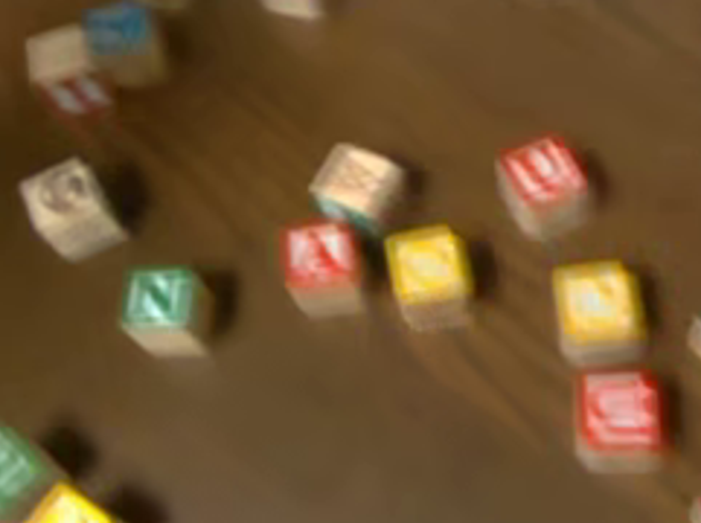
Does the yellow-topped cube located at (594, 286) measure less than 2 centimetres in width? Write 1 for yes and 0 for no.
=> 0
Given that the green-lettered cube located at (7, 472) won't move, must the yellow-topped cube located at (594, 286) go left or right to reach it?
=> left
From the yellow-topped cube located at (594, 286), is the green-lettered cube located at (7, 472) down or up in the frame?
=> down
